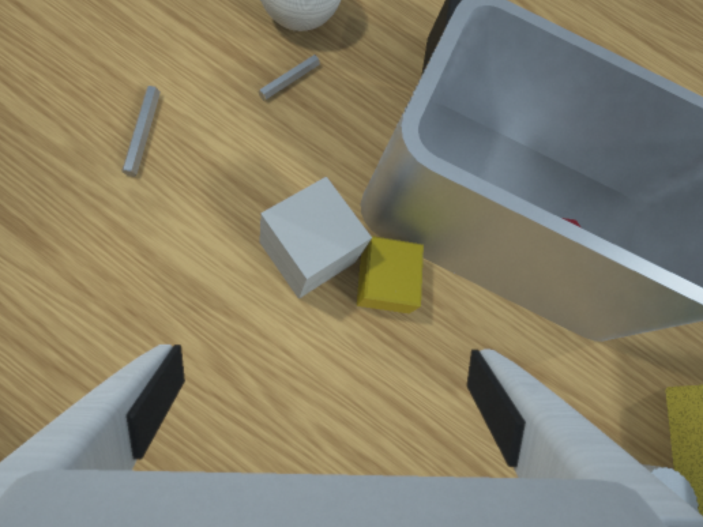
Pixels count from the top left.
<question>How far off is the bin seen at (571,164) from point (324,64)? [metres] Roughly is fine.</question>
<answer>about 0.17 m</answer>
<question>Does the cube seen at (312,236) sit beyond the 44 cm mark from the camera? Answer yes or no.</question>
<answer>no</answer>
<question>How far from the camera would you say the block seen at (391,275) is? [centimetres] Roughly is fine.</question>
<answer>about 23 cm</answer>
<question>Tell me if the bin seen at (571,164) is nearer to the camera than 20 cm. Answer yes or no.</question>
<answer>no</answer>
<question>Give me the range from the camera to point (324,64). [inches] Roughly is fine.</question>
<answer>about 11 in</answer>
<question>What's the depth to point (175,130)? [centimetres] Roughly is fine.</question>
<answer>about 25 cm</answer>
